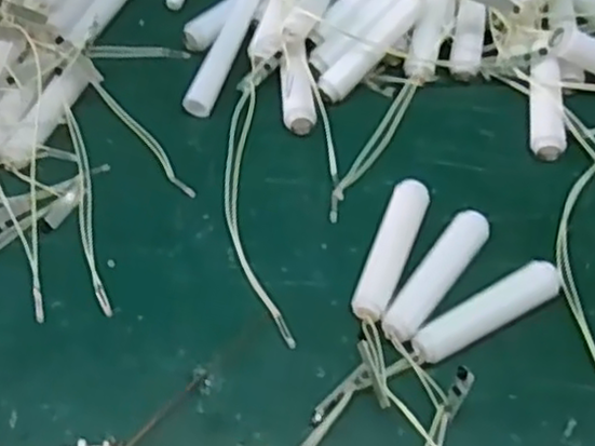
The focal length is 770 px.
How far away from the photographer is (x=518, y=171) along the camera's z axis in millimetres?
488

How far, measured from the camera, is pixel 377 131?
19.27 inches

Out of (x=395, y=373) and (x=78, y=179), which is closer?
(x=395, y=373)

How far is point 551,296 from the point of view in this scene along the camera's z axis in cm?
42.9

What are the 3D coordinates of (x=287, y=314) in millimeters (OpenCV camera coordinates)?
(-6, 47, 408)

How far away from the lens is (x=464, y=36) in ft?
1.739

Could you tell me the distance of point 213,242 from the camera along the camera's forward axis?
0.431 meters

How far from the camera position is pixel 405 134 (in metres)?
0.494

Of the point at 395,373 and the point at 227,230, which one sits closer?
the point at 395,373

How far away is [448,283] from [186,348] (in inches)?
5.64

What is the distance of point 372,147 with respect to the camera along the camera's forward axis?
1.580 feet

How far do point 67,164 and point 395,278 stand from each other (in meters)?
0.198

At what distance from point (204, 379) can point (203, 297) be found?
0.151 feet

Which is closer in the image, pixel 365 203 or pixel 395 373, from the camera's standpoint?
pixel 395 373

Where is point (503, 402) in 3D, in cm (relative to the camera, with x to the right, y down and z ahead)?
(10.0, 8.7, 39.8)

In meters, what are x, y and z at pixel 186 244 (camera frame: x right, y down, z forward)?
(-0.063, 0.012, 0.428)

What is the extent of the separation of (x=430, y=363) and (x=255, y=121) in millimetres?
183

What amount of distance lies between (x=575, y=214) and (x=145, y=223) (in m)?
0.252

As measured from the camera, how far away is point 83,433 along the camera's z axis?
1.183ft

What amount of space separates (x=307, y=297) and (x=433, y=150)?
13.7cm

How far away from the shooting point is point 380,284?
417 mm
